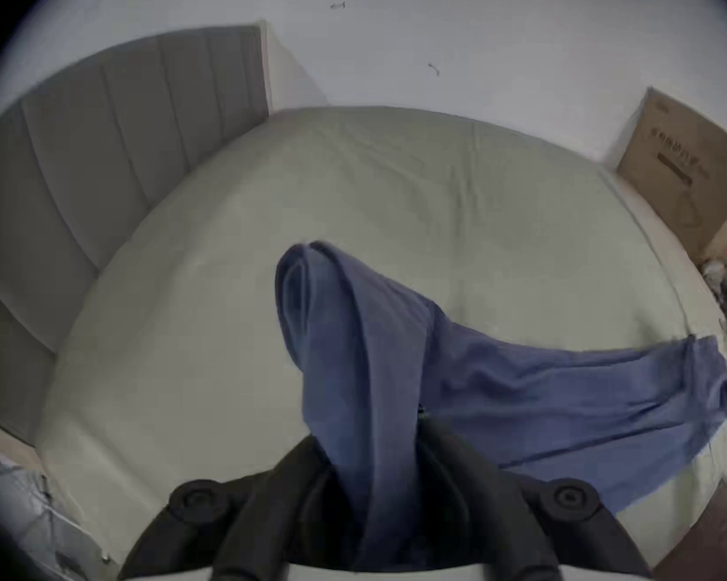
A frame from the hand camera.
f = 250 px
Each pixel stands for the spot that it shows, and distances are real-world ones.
<question>What distance is there between the spot at [516, 219] and the spot at [276, 172]? Reply in plain English.</question>
<answer>In the real scene, the spot at [516, 219] and the spot at [276, 172] are separated by 41.4 cm, point to point.</answer>
<question>Do you think the spot at [288, 432] or the spot at [241, 156] is closer to the camera? Reply in plain English.</question>
<answer>Of the spot at [288, 432] and the spot at [241, 156], the shallower in depth is the spot at [288, 432].</answer>
<question>Identify the one closer to the camera: the spot at [516, 219] or the spot at [437, 265]. Reply in plain English.</question>
<answer>Between the spot at [516, 219] and the spot at [437, 265], the one closer to the camera is the spot at [437, 265].</answer>
<question>Which is further off, the spot at [448, 190] or the spot at [256, 461]? Reply in plain English.</question>
<answer>Comparing the spot at [256, 461] and the spot at [448, 190], the more distant object is the spot at [448, 190].</answer>
<question>How far is it from the spot at [241, 156] over to the spot at [448, 190]? Reply in plain English.</question>
<answer>The straight-line distance between the spot at [241, 156] and the spot at [448, 190] is 47.4 cm.</answer>
<question>Tell me how far into the scene the spot at [276, 172] sits, measured from the camera. Reply in plain English.</question>
<answer>Looking through the camera, the spot at [276, 172] is about 42.2 cm away.</answer>
